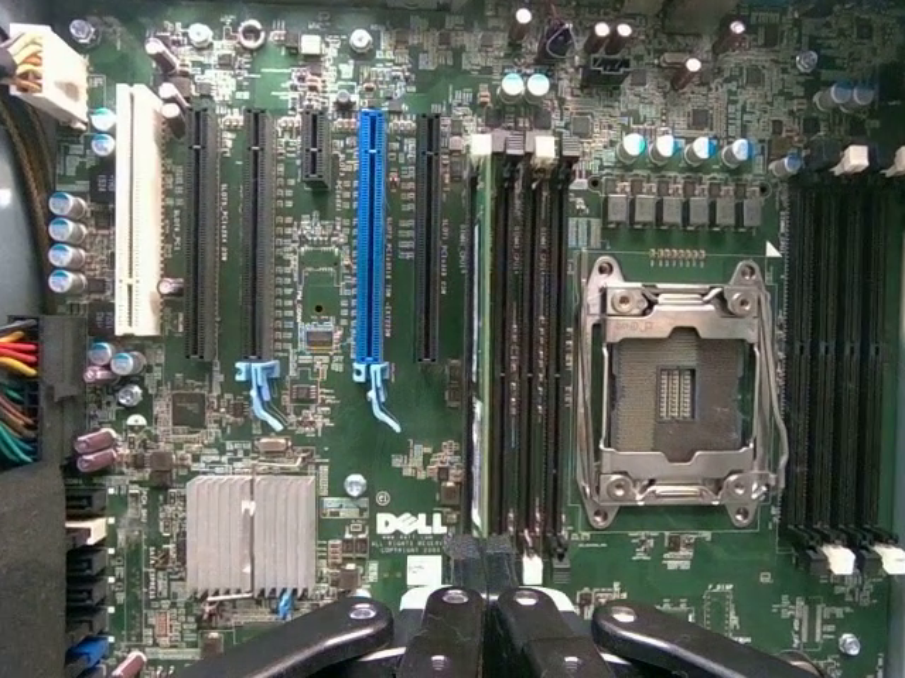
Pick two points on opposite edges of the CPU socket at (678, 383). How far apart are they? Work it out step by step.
Physical size ≈ 8.4 cm
Opposite edges: (678, 284), (678, 504)
Size in the image = 504 - 284 = 220 px
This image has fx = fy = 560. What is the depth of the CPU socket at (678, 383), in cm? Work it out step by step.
Distance from the camera = focal length × physical size / size in the image = 560 × 8.4 / 220 = 21.4 cm
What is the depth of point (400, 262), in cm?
20.9
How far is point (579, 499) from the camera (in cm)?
21.3
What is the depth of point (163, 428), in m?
0.206
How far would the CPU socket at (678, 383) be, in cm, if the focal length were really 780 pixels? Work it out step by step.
Distance from the camera = focal length × physical size / size in the image = 780 × 8.4 / 220 = 29.8 cm
